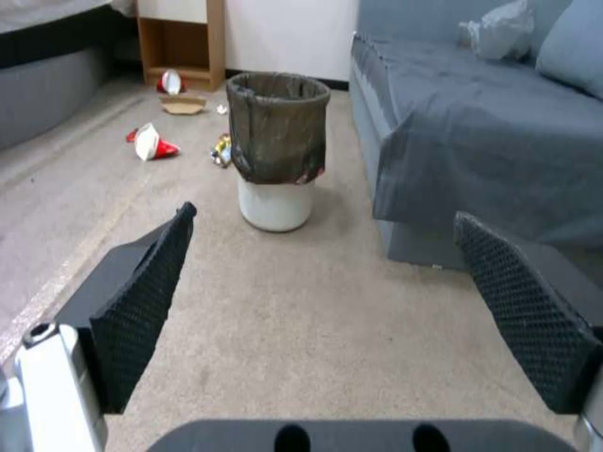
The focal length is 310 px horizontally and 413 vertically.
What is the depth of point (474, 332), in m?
0.597
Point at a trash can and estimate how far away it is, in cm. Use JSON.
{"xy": [277, 118], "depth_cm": 66.6}
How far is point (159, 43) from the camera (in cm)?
178.6
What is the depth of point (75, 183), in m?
0.891
